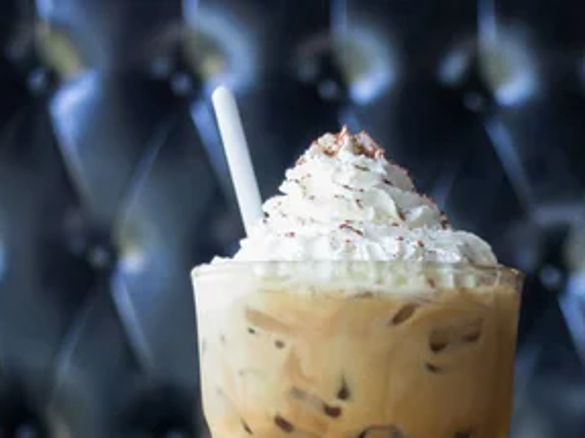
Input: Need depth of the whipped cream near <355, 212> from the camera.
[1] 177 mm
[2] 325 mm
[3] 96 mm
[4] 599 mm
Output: [4] 599 mm
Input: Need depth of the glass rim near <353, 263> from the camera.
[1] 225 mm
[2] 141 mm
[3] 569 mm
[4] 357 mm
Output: [3] 569 mm
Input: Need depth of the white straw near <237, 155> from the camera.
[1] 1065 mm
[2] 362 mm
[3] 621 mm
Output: [3] 621 mm
